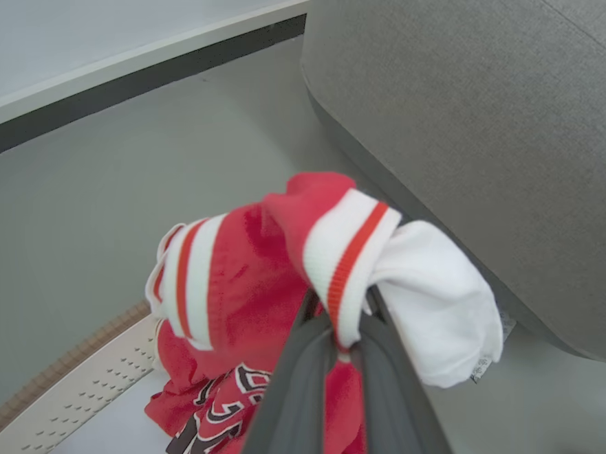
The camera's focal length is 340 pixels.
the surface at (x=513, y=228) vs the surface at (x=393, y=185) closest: surface at (x=513, y=228)
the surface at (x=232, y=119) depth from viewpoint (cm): 57.7
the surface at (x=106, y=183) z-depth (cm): 49.2
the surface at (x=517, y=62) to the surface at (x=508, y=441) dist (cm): 43.5
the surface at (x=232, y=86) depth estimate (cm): 61.2
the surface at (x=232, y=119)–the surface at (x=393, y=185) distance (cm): 29.5
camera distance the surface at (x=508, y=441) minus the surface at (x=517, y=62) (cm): 12.2
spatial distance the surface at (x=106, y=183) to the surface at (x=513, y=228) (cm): 51.9
